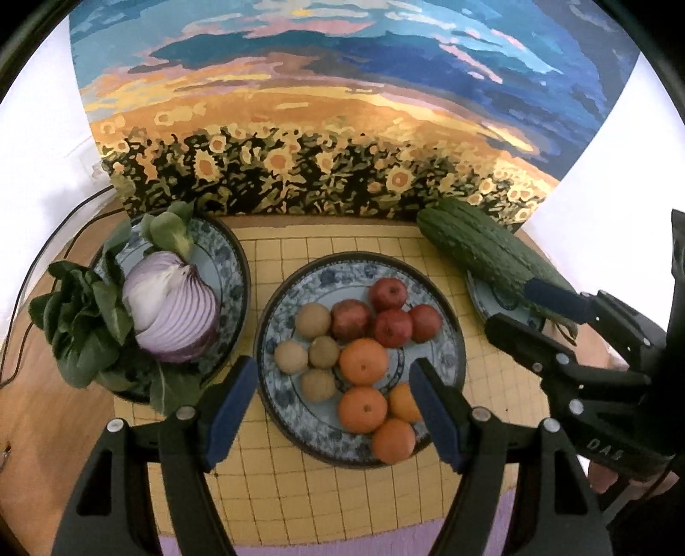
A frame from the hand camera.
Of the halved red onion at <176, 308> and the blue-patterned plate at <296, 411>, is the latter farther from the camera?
Yes
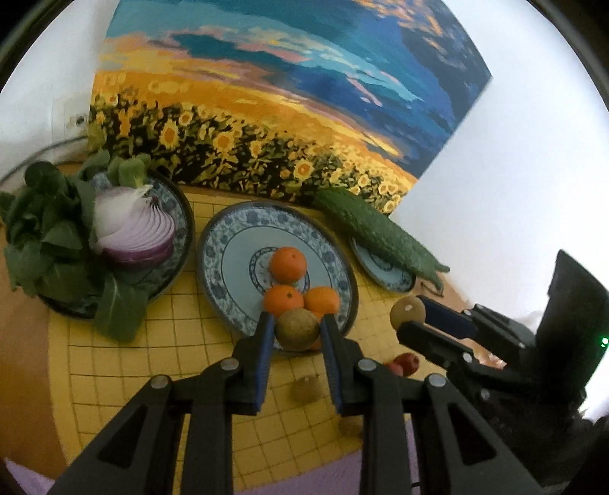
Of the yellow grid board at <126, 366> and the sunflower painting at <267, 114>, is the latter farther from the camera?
Yes
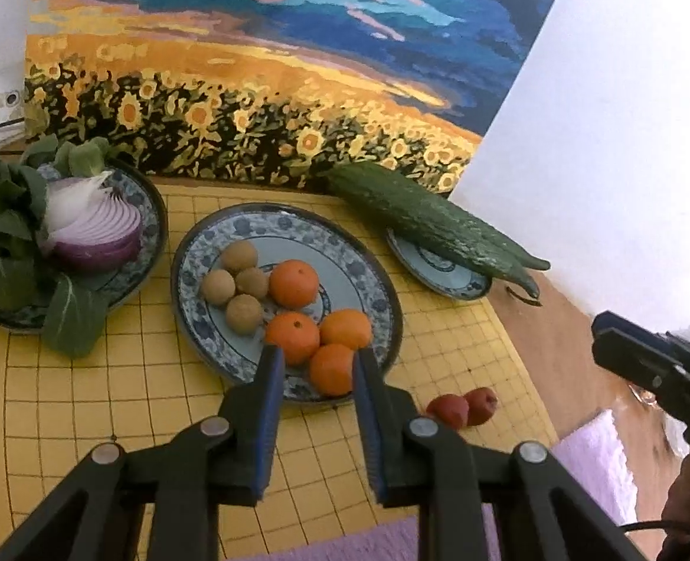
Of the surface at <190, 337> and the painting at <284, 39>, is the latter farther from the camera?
Yes
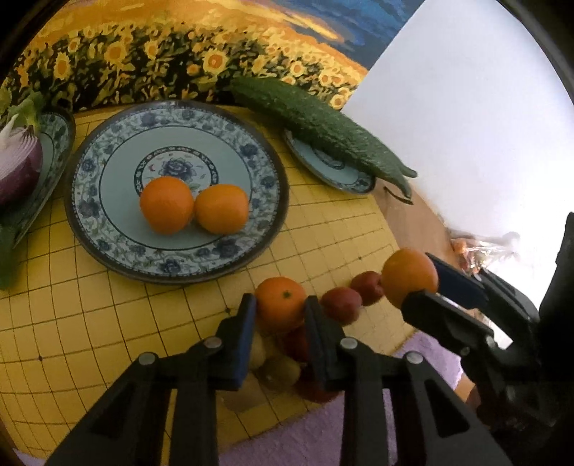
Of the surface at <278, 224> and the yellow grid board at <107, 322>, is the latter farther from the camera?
No
